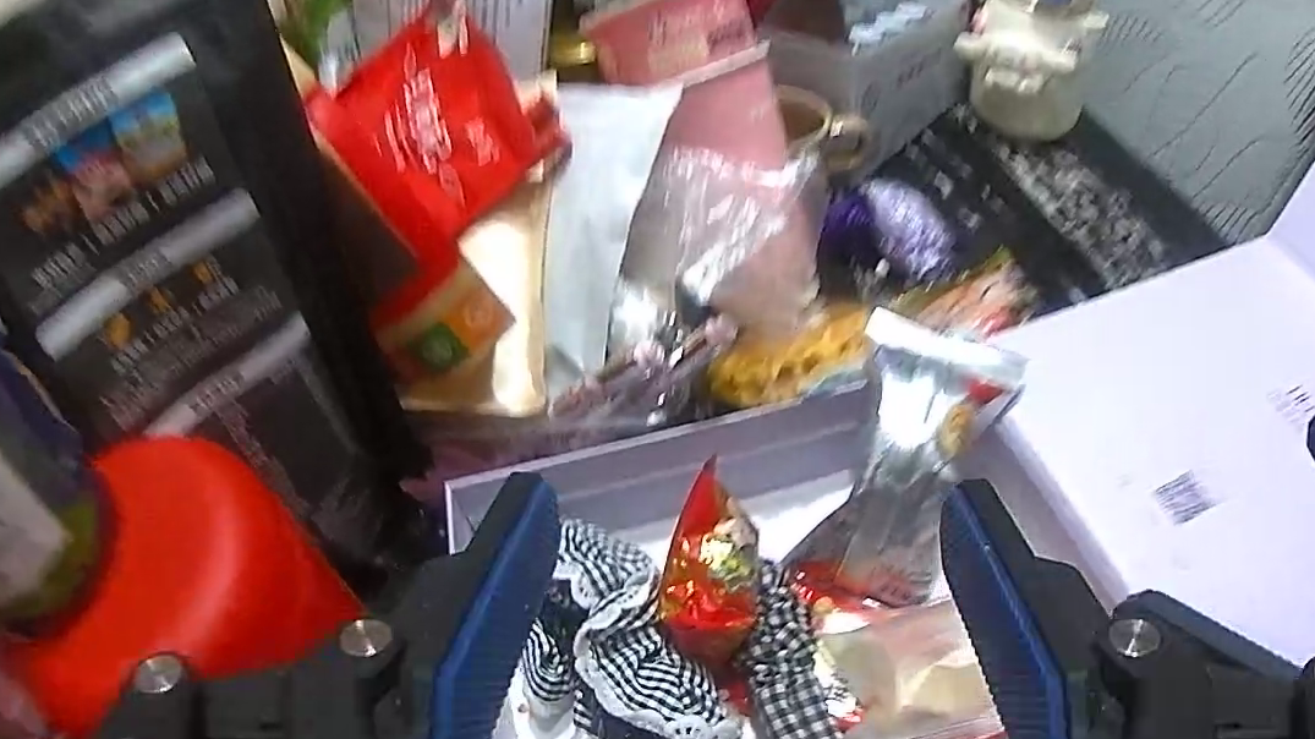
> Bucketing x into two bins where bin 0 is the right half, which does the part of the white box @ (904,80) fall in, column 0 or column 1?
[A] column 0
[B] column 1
[A]
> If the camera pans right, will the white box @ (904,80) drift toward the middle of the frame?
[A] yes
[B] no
[A]
